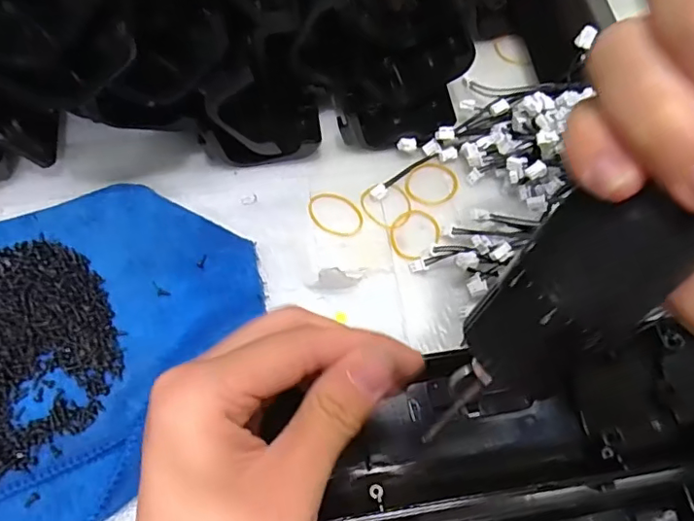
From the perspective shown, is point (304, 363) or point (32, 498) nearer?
point (304, 363)

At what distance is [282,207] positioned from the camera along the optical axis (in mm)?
322

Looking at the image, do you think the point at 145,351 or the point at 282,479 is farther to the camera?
the point at 145,351

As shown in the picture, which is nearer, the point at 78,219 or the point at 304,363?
the point at 304,363

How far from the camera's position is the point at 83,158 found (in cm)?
33.8

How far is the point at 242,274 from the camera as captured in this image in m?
0.293

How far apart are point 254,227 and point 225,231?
0.056ft

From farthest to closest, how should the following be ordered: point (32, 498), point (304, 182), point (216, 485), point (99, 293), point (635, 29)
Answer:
point (304, 182) > point (99, 293) > point (32, 498) > point (216, 485) > point (635, 29)

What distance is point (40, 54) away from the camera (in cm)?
23.3

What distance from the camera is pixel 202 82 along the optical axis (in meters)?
0.275

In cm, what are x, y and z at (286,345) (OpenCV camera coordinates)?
(-2.0, 2.8, 17.9)

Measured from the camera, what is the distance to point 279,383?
0.567ft

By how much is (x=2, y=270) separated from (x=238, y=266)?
12.3 cm

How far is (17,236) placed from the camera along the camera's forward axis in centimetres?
30.5

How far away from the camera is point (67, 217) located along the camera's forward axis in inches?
12.18

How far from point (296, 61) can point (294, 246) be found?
0.340 ft

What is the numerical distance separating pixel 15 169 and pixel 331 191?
0.188 meters

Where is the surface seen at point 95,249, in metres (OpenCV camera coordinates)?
(-0.138, -0.006, 0.303)

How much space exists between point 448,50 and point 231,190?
6.02 inches

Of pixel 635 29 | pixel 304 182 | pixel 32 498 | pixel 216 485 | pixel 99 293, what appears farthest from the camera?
pixel 304 182

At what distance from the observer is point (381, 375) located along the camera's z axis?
0.179 m

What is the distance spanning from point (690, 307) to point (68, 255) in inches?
11.32

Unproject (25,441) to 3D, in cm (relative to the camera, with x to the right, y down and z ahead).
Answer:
(-15.1, 8.5, 25.9)
